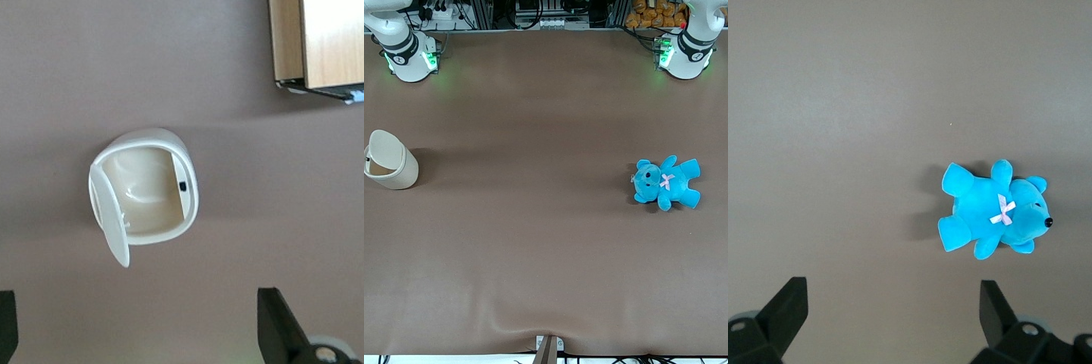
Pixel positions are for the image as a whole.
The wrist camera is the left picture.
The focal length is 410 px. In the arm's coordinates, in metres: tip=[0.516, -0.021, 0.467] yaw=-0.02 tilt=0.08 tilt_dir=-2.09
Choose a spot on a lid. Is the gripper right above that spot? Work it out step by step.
Lid: at (109, 223)
Where the gripper would land: (173, 116)
Error right in the image ≈ -0.078 m
Error up in the image ≈ -0.113 m
Image right, in the arm's axes = (cos(yaw), sin(yaw)) = (cos(-0.02), sin(-0.02)) = (1.000, -0.020)
Image up, in the arm's axes = (-sin(yaw), cos(yaw)) = (0.020, 1.000)
Move = error right × image right + error up × image up = -0.078 × (1.000, -0.020) + (-0.113) × (0.020, 1.000) = (-0.080, -0.111) m
Target = tip + move = (0.516, -0.021) + (-0.080, -0.111) = (0.436, -0.132) m
Distance to move = √((-0.080)² + (-0.111)²) = 0.137 m
Lined up (within 0.02 m)? 0.137 ≥ 0.02, so no
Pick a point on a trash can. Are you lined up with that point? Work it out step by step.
Trash can: at (146, 184)
Where the gripper would land: (173, 116)
Error right in the image ≈ -0.036 m
Error up in the image ≈ -0.079 m
Image right, in the arm's axes = (cos(yaw), sin(yaw)) = (cos(-0.02), sin(-0.02)) = (1.000, -0.020)
Image up, in the arm's axes = (-sin(yaw), cos(yaw)) = (0.020, 1.000)
Move = error right × image right + error up × image up = -0.036 × (1.000, -0.020) + (-0.079) × (0.020, 1.000) = (-0.038, -0.078) m
Target = tip + move = (0.516, -0.021) + (-0.038, -0.078) = (0.478, -0.099) m
Distance to move = √((-0.038)² + (-0.078)²) = 0.087 m
Lined up (within 0.02 m)? 0.087 ≥ 0.02, so no
